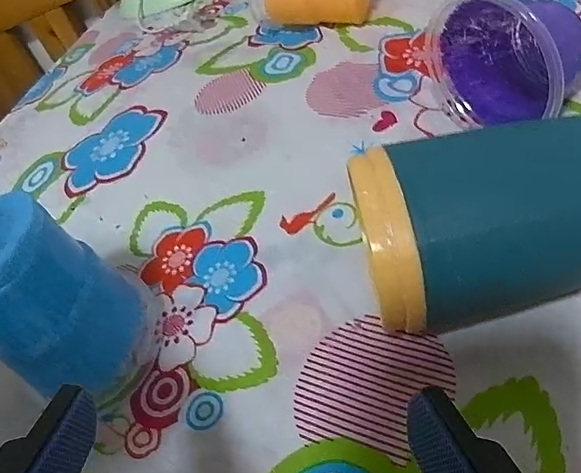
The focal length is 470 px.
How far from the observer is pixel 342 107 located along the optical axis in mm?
276

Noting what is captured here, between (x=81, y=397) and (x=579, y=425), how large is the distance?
6.08 inches

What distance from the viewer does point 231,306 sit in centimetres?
20.2

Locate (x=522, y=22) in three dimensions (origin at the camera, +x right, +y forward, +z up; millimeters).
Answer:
(102, 175, 94)

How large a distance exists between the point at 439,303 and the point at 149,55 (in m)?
0.385

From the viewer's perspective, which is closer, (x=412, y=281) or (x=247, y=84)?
(x=412, y=281)

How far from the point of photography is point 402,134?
0.809ft

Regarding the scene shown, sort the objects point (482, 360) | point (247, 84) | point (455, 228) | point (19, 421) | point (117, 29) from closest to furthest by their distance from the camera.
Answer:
point (455, 228) → point (482, 360) → point (19, 421) → point (247, 84) → point (117, 29)

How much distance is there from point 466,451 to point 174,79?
1.152 ft

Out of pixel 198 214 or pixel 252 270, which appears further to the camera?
pixel 198 214

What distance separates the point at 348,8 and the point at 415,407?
30.2 cm

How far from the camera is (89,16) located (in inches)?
27.94

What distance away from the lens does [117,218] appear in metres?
0.264

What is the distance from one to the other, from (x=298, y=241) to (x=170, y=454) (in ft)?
0.355

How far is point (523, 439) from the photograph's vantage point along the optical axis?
13.4cm

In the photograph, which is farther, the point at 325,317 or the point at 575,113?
the point at 575,113

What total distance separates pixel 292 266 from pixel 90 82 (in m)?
0.336

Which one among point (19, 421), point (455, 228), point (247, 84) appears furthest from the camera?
point (247, 84)

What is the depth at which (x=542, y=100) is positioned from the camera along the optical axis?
231 mm

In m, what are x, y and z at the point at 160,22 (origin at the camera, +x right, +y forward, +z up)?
(-0.142, 0.483, 0.243)

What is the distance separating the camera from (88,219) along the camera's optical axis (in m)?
0.272

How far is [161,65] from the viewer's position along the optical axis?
0.391m

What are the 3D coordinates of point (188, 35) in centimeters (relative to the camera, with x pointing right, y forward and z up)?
(-9.6, 42.8, 19.9)
